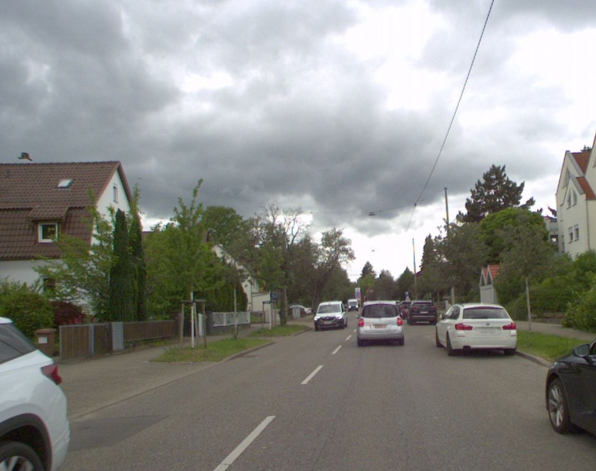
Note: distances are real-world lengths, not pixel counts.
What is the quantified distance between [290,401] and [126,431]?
245cm

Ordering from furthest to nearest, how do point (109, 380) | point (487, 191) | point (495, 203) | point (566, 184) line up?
point (487, 191), point (495, 203), point (566, 184), point (109, 380)

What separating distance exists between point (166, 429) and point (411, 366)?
22.2 ft

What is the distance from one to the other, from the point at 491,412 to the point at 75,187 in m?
29.4

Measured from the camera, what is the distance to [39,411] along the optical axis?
13.2 ft

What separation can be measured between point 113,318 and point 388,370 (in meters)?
13.2

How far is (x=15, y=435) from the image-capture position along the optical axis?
3.77 meters

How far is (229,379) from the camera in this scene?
39.8 feet

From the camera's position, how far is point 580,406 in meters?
4.95

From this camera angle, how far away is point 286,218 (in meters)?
36.0

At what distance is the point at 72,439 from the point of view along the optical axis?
4376 mm

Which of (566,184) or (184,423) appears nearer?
(184,423)

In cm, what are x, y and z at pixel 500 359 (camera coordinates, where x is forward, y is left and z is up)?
(1299, -530, -314)

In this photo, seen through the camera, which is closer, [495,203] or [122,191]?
[122,191]

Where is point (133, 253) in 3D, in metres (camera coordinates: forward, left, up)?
(22.70, 6.50, -0.81)

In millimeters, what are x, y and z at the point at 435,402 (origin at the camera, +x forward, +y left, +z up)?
(7507, -2052, -2438)

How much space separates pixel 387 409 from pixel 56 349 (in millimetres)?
4324

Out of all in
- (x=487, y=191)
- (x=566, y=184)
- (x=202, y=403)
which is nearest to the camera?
(x=202, y=403)

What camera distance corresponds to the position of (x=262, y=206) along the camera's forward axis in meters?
35.5

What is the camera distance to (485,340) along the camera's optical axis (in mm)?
13212

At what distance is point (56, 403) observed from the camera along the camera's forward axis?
4.20 meters

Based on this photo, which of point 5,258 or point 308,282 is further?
point 308,282

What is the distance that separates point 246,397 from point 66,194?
25.2m
